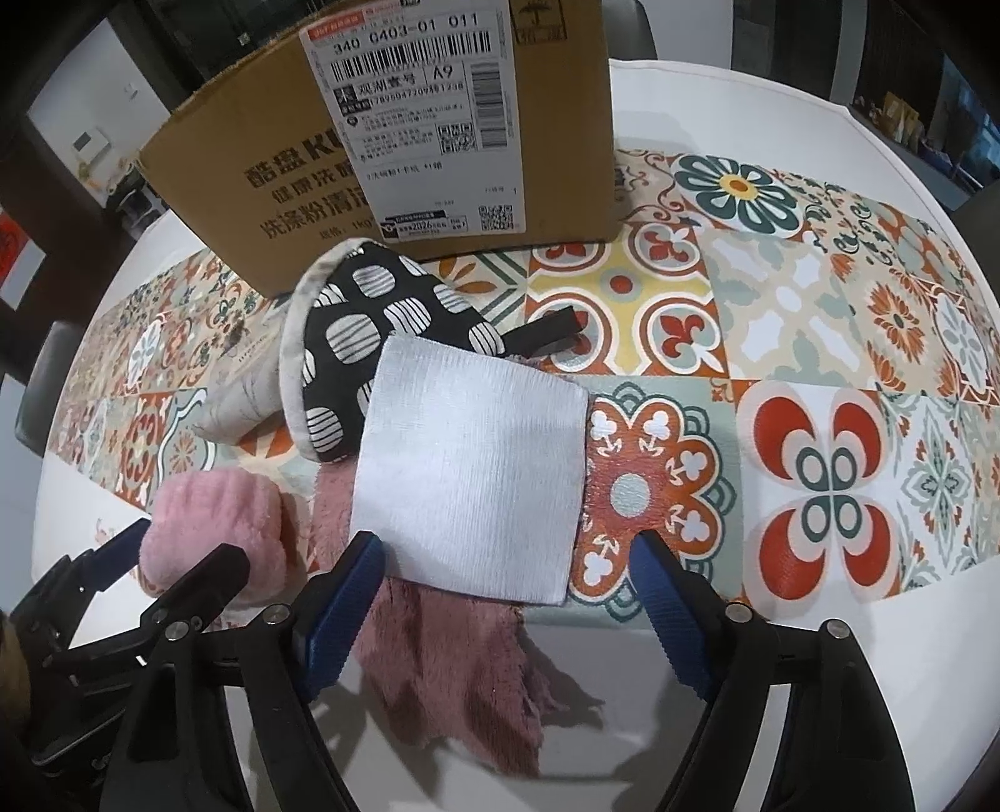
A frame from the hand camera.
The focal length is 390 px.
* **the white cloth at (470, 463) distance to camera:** 4.8 inches
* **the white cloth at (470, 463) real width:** 3.0 inches
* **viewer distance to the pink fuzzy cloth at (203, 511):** 4.7 inches
